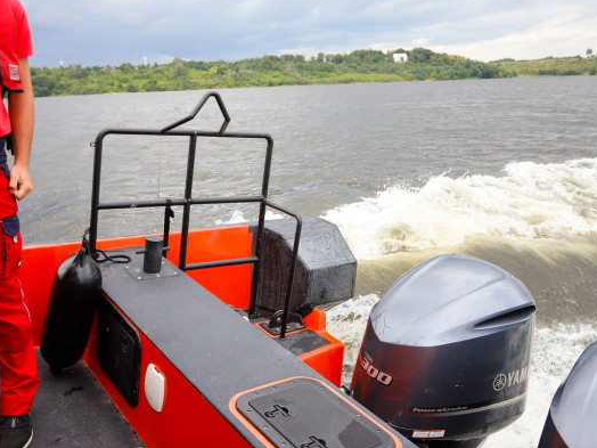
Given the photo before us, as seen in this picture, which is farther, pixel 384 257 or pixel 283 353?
pixel 384 257

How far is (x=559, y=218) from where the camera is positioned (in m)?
6.77

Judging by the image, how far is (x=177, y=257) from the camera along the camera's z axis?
297 cm

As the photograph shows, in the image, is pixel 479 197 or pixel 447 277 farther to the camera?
pixel 479 197

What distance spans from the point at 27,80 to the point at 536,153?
37.4 feet

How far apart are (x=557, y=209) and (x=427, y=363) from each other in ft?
18.8

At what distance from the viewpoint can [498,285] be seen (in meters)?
2.04

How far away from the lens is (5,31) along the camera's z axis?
180cm

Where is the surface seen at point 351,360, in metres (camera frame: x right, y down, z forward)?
(0.31, 0.80, 3.88)

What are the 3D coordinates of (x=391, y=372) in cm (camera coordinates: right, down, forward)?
(28, 44, 198)

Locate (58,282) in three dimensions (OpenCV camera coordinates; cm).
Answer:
(-83, 20, 220)

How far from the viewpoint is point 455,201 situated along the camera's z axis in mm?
7294

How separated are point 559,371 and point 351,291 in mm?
1433

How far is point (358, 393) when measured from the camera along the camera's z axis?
6.97 feet

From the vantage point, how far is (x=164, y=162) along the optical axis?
12.1 m

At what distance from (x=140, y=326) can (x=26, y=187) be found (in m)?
0.56

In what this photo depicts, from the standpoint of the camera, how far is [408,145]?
13459 mm

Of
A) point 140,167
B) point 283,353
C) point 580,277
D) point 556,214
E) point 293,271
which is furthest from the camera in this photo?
point 140,167

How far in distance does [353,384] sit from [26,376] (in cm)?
104

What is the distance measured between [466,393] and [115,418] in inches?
43.8

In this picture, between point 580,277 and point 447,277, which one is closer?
point 447,277

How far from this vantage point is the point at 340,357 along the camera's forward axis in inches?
104

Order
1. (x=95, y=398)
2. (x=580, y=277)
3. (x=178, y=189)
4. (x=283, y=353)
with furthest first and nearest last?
1. (x=178, y=189)
2. (x=580, y=277)
3. (x=95, y=398)
4. (x=283, y=353)
